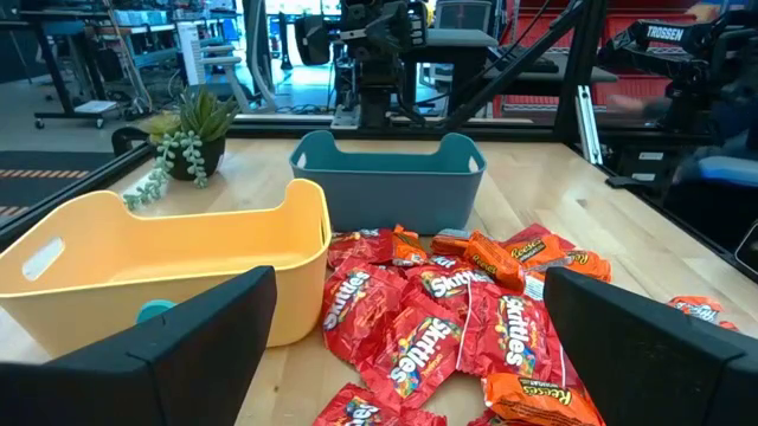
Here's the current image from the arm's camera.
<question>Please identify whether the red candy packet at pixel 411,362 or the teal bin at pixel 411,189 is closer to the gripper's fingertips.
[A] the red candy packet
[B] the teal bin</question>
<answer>[A] the red candy packet</answer>
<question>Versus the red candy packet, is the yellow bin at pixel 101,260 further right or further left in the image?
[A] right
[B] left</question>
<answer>[B] left</answer>
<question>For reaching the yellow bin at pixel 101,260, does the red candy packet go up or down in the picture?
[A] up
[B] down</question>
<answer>[A] up</answer>
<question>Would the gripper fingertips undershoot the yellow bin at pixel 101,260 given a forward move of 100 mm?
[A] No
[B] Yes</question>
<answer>[B] Yes</answer>
